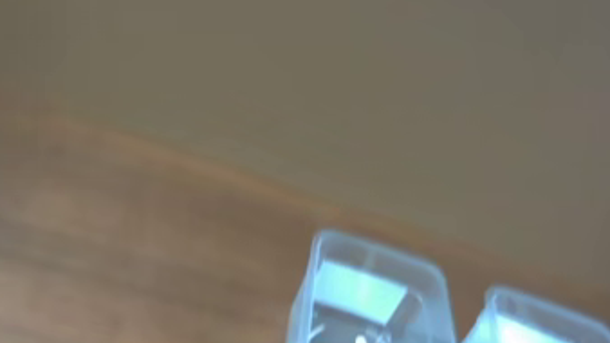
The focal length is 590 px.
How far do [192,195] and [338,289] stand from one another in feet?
0.697

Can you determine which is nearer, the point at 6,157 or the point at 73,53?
the point at 6,157

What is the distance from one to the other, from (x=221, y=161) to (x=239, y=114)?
0.249ft

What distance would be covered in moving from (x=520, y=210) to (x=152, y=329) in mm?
485

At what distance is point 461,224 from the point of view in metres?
0.789

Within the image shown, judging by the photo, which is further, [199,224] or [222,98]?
[222,98]

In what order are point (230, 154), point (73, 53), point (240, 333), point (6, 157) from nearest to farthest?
point (240, 333)
point (6, 157)
point (73, 53)
point (230, 154)

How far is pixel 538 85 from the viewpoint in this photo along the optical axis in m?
0.670

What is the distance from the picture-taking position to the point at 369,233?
2.450 ft

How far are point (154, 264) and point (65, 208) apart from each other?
11.9 centimetres

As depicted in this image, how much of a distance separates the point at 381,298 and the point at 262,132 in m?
0.254

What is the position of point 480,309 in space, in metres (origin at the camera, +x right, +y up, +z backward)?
(0.202, -0.161, -0.703)

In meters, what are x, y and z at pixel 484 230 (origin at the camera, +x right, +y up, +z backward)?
(0.231, -0.077, -0.792)

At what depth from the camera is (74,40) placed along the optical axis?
67.4cm

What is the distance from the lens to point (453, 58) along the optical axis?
2.159 feet

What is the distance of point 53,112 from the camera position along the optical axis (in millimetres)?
729

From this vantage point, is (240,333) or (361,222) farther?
(361,222)

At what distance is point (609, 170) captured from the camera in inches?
28.53

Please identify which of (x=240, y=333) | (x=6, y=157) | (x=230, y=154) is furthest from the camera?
(x=230, y=154)

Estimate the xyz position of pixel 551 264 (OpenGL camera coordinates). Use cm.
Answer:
(32.4, -12.4, -81.6)

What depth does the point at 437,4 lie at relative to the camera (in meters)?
0.624

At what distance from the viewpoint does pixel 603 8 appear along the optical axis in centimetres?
61.5

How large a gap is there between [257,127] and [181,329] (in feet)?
0.930
